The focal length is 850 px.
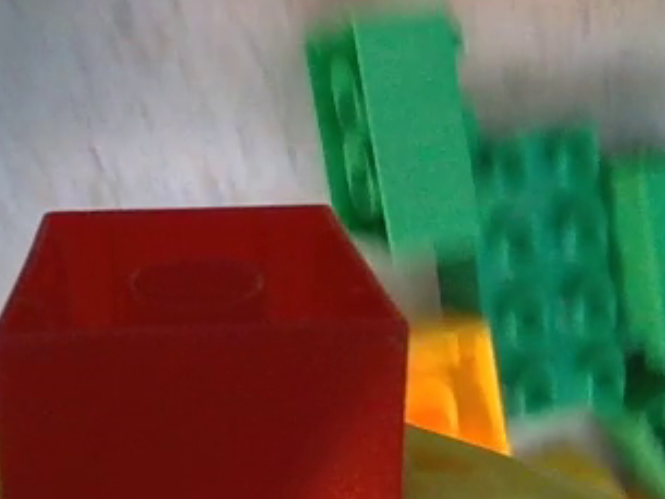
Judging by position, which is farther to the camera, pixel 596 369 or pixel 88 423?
pixel 596 369

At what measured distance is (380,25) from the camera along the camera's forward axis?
0.161 m

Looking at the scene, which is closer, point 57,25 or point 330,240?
point 330,240

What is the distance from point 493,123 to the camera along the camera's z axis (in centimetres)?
20.7

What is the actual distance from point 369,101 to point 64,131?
6.4 cm

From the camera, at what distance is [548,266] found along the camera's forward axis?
0.627 ft

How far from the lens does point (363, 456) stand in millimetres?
65

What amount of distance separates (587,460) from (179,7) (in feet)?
0.463

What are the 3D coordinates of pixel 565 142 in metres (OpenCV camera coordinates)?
(0.049, -0.023, 0.188)

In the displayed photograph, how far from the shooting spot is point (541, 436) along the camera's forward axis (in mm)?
218

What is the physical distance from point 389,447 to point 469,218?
11.0cm

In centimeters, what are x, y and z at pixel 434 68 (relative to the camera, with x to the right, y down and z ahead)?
(1.9, -3.5, 16.5)

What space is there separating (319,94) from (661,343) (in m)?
0.087

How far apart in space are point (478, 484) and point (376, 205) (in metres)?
0.097

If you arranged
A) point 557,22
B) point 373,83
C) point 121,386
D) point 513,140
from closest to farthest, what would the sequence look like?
point 121,386
point 373,83
point 513,140
point 557,22

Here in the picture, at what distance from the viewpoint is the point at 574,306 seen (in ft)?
0.629

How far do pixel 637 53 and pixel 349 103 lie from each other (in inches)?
3.26

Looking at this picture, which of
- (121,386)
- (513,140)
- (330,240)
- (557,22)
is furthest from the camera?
(557,22)

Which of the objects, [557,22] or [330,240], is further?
[557,22]

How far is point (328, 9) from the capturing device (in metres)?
0.190

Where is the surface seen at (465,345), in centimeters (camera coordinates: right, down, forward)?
(2.7, 1.9, 18.5)

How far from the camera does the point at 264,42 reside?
7.29 inches

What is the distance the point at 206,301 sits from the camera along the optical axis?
0.259ft
